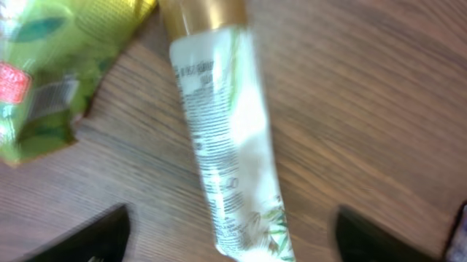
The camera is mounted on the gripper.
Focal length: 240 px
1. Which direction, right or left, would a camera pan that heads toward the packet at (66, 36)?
left
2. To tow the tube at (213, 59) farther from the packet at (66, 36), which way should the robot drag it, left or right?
right
